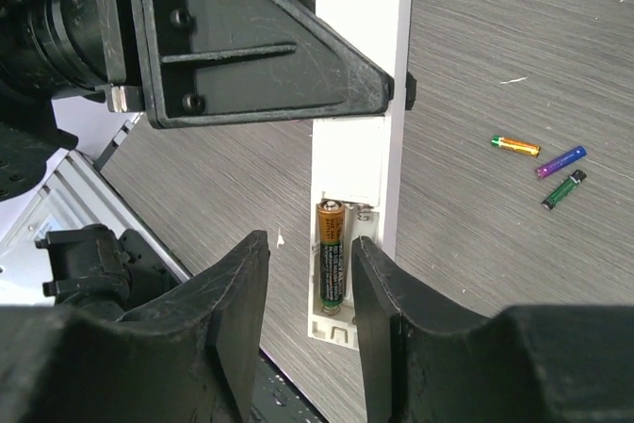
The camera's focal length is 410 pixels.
camera range to the dark green-banded battery at <577, 177>: 35.2 cm.
the dark green-banded battery at <577, 177> lateral position vs fingertips: Right by 22.9 cm.
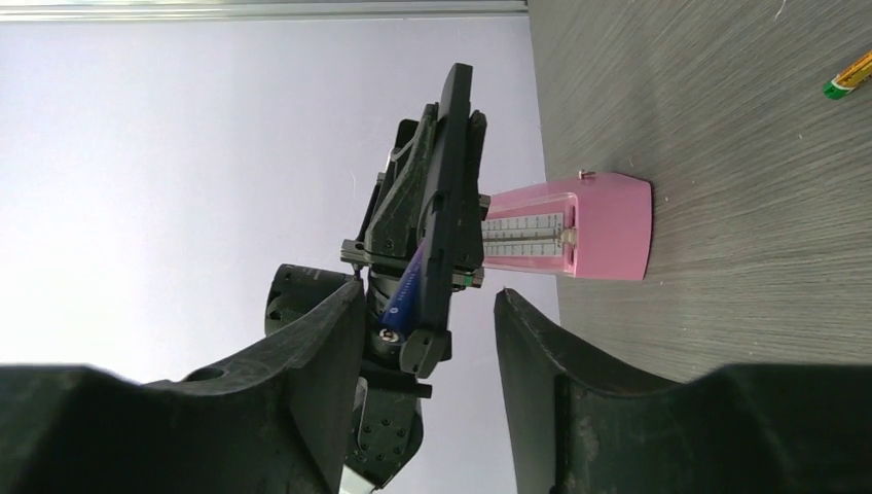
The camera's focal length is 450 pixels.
camera range to the orange-yellow battery at <840, 90>: 21.2 cm.
the orange-yellow battery at <840, 90> lateral position vs fingertips: Right by 19.6 cm.
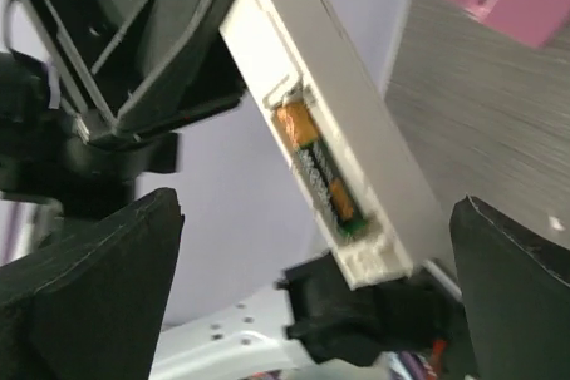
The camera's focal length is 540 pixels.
camera range to the dark battery at <294, 123>: 15.5 cm.
the dark battery at <294, 123> lateral position vs fingertips: Left by 0.6 cm.
